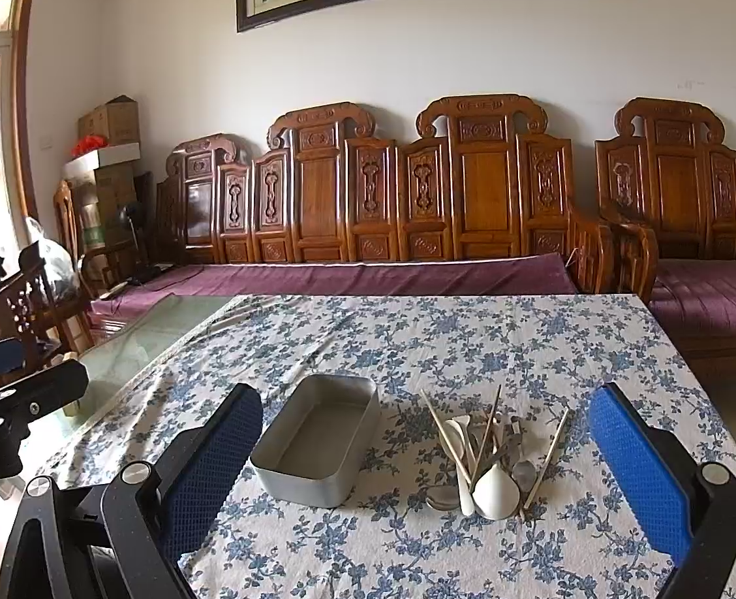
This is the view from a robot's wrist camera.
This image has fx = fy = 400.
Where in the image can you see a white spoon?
(498, 493)
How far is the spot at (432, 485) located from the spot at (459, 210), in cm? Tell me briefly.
125.2 cm or so.
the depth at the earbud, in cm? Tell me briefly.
No earbud in view, so I can't say.
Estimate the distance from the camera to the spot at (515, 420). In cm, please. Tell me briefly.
Somewhere near 52.9 cm.
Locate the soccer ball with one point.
The camera can't see the soccer ball from here.
